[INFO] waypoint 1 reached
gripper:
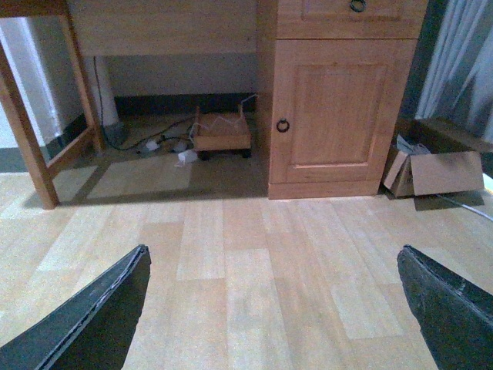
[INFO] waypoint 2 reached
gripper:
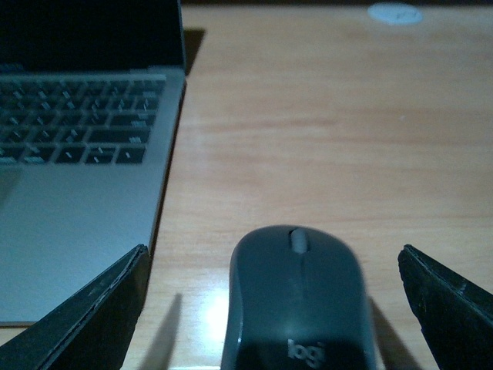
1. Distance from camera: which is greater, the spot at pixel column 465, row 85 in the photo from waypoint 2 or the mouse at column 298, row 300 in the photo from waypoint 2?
The spot at pixel column 465, row 85 in the photo from waypoint 2, by depth.
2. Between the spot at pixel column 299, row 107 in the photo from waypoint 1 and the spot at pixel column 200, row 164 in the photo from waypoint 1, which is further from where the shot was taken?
It's the spot at pixel column 200, row 164 in the photo from waypoint 1.
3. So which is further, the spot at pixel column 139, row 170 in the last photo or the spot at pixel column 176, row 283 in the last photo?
The farther one is the spot at pixel column 139, row 170 in the last photo.
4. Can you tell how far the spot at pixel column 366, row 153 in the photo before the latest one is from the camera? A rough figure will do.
108 centimeters from the camera.
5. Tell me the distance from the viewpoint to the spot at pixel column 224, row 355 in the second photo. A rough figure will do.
Depth: 10 centimeters.
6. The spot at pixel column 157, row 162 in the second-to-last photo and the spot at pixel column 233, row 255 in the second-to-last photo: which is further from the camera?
The spot at pixel column 157, row 162 in the second-to-last photo, it's more distant.
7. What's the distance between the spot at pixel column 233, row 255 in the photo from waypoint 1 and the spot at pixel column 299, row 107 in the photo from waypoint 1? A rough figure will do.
Straight line: 50 centimeters.
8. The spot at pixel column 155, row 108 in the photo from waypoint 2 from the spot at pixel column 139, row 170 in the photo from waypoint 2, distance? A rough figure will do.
~6 centimeters
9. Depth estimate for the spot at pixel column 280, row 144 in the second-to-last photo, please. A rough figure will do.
Maybe 103 centimeters.
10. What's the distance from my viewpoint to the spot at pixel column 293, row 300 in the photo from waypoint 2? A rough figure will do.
Roughly 10 centimeters.
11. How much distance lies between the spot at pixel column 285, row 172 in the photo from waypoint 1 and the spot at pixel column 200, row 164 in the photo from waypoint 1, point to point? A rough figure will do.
approx 42 centimeters
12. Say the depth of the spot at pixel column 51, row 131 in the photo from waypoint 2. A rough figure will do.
Its depth is about 21 centimeters.
